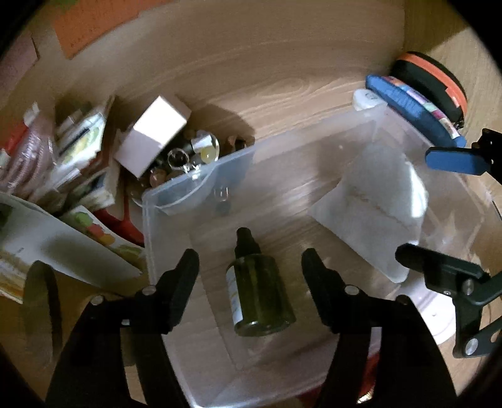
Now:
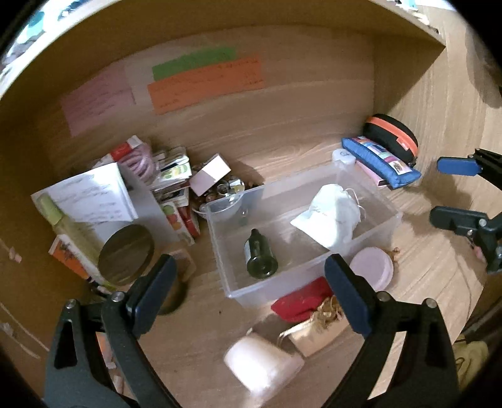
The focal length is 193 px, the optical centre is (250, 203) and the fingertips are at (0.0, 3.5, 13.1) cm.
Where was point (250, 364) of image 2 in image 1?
out of view
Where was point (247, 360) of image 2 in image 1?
out of view
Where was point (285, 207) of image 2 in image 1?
[294, 177]
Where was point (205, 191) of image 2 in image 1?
[149, 165]
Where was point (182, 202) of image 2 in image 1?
[103, 200]
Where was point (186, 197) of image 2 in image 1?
[110, 187]
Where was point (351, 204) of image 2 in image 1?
[420, 190]
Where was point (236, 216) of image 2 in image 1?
[209, 201]
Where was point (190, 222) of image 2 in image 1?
[129, 226]
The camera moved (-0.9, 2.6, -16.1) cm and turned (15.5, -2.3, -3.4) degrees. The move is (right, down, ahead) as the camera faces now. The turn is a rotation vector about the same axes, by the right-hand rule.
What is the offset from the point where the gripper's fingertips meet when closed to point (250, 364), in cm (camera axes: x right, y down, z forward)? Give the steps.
Match in image 1: out of view, so can't triangulate
Depth ≈ 13.8 cm
Right of the camera ≈ 0.0 cm
Down from the camera ≈ 15.5 cm
Offset = (right, down, depth) - fingertips = (0.0, 15.5, 13.8) - (0.0, 3.5, 13.1) = (0.0, 12.0, 0.7) cm
Between the fingers? no
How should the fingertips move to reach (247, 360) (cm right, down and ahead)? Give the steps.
Match in image 1: out of view, so can't triangulate
Depth ≈ 14.2 cm
Right of the camera ≈ -0.3 cm
Down from the camera ≈ 15.4 cm
Offset = (right, down, depth) - fingertips = (-0.3, 15.4, 14.2) - (0.0, 3.5, 13.1) = (-0.3, 11.9, 1.1) cm
Between the fingers? no
